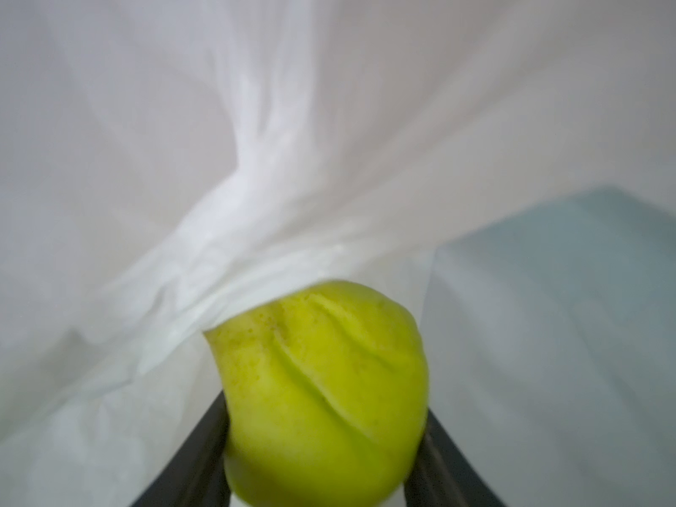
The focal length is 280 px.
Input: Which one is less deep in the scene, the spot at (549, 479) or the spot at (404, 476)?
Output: The spot at (404, 476)
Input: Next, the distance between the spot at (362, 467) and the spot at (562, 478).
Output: About 11.4cm
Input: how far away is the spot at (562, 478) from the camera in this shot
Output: About 12.8cm
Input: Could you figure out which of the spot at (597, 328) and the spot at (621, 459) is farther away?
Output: The spot at (597, 328)
